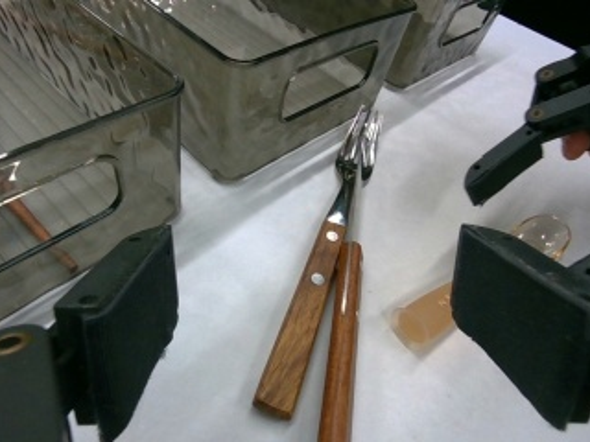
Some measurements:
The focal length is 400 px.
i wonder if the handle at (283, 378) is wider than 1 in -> No
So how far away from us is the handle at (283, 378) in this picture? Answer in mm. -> Somewhere near 156 mm.
